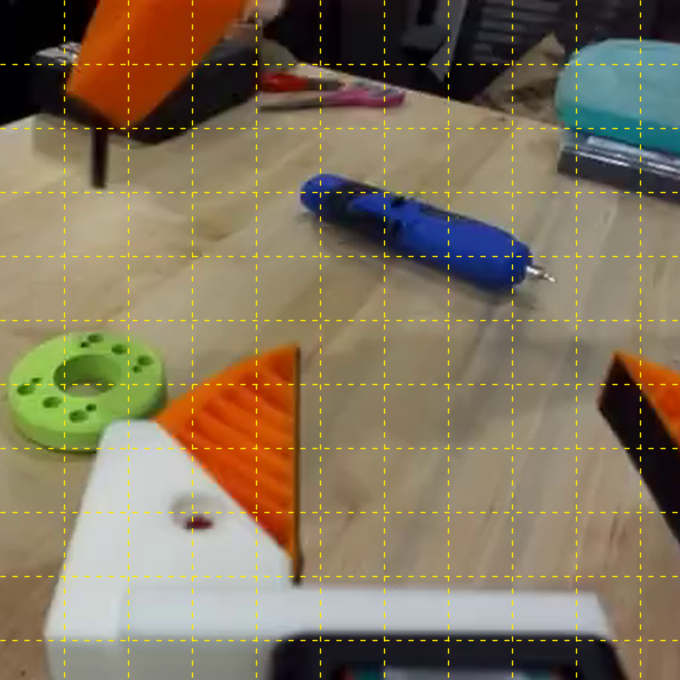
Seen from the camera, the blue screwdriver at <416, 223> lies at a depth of 55.3 centimetres.
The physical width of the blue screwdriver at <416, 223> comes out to 4.6 centimetres.
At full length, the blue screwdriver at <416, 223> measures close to 22.3 centimetres.
